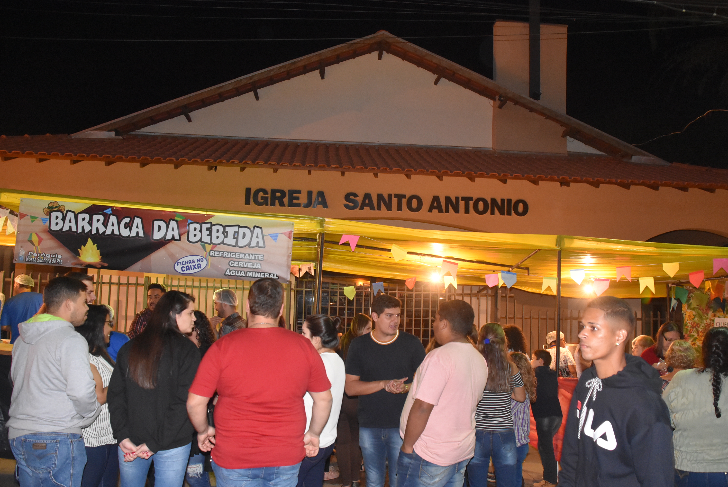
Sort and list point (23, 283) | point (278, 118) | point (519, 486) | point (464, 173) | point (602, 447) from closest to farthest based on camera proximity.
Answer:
point (602, 447)
point (519, 486)
point (23, 283)
point (464, 173)
point (278, 118)

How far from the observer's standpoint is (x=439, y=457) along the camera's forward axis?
3.68 metres

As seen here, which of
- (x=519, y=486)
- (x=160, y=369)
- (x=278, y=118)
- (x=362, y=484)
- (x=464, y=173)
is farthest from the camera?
(x=278, y=118)

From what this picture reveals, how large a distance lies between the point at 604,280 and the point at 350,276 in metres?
6.21

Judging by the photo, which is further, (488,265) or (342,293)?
(342,293)

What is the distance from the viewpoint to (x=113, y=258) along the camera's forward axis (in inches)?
225

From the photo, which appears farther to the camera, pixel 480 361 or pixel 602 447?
pixel 480 361

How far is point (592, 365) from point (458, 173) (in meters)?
6.86

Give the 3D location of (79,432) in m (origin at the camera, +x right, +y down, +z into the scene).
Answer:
(-1.82, 1.21, 3.60)

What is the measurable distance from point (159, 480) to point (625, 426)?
2.86 m

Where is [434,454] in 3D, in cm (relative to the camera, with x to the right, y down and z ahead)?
(46, 138, 368)

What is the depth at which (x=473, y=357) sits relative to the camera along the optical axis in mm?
3842

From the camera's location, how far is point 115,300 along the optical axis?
11617 millimetres

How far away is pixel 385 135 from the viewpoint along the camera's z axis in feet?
38.6

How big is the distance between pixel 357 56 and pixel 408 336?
8.64m

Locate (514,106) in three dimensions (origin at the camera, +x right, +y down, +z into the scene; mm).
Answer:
(3242, -2944, 12086)

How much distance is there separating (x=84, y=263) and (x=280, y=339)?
336 cm

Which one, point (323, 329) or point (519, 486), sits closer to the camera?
point (323, 329)

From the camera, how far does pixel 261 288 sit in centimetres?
330

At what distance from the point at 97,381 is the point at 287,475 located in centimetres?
149

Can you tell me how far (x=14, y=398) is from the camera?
363 cm

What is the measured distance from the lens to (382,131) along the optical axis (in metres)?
11.8

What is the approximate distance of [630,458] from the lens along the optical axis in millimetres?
2541
